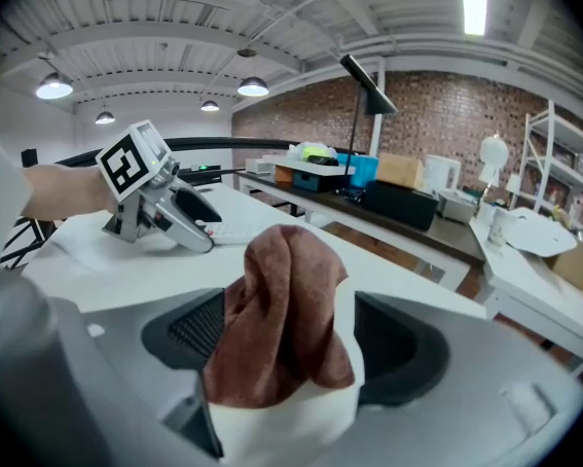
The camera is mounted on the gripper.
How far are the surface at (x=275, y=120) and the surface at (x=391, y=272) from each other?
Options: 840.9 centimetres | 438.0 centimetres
438.0 centimetres
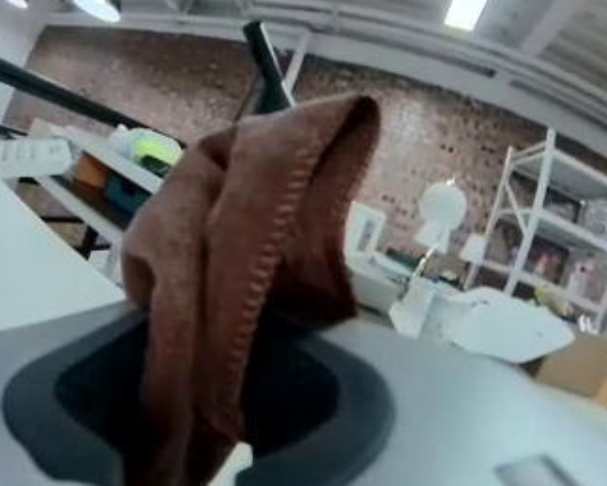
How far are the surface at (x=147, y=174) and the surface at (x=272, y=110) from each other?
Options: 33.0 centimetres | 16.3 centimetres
33.0 centimetres
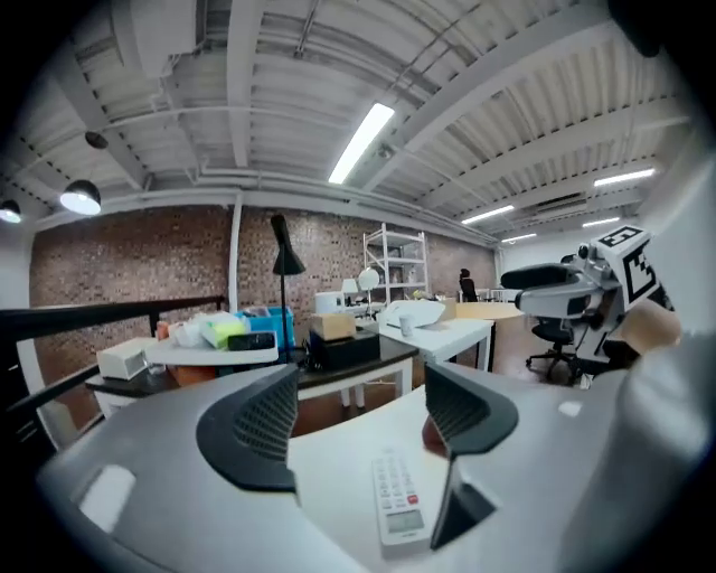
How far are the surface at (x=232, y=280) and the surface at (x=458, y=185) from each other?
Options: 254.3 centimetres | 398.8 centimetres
398.8 centimetres
